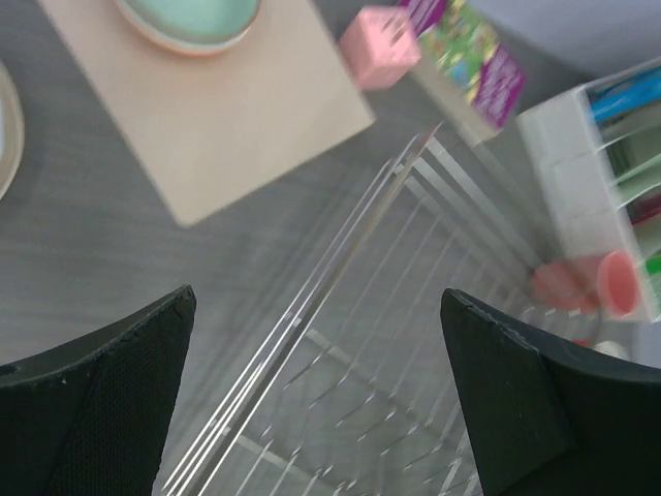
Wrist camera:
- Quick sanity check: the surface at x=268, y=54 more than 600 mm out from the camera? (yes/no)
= No.
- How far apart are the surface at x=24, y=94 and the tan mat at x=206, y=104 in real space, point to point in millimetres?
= 141
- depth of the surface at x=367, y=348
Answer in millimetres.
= 432
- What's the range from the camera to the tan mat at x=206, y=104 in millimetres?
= 380
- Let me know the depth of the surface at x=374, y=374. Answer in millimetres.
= 433
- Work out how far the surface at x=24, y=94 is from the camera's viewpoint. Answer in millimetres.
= 321
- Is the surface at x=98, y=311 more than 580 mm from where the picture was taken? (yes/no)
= No.
